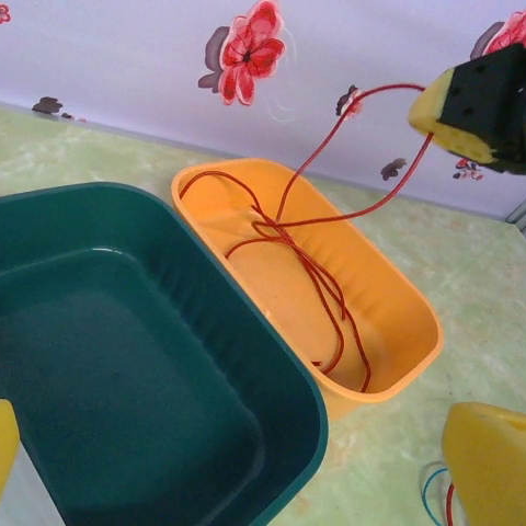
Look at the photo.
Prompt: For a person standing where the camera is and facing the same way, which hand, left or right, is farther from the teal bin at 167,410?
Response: right

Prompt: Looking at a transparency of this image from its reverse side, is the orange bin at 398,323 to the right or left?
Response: left

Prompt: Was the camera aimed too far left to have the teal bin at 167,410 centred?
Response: no

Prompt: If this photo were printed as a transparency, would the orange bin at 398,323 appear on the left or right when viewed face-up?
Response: right

